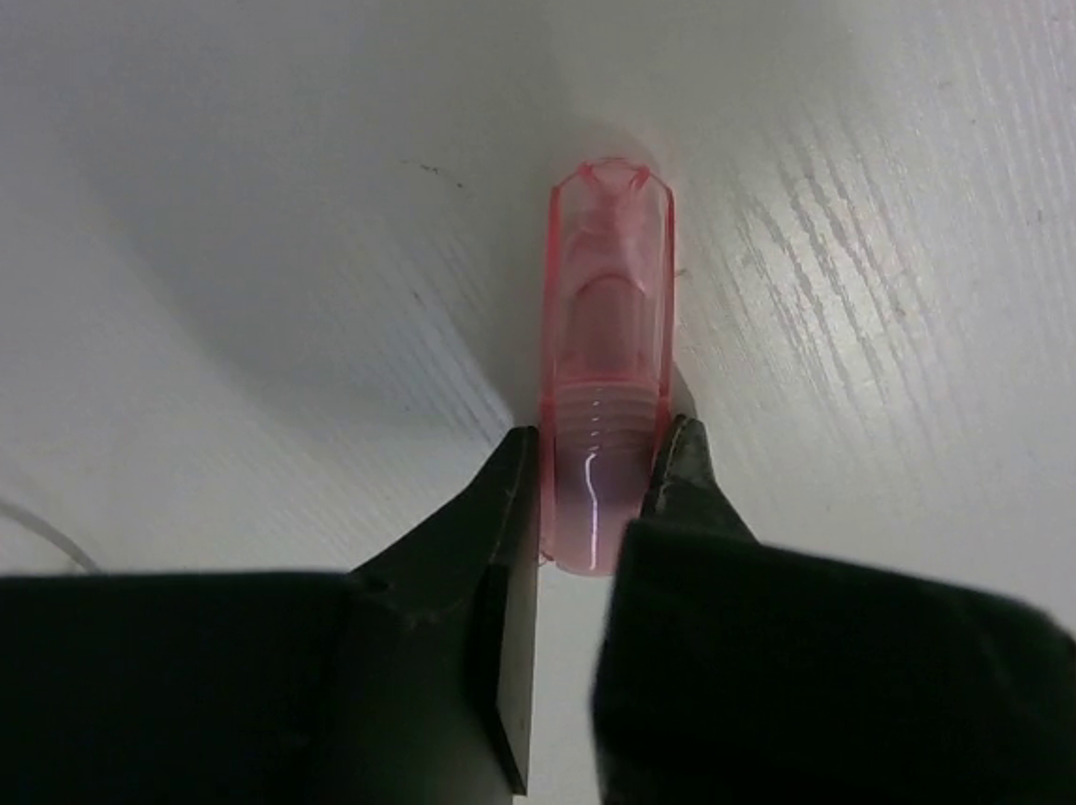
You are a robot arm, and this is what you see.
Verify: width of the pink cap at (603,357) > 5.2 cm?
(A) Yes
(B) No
B
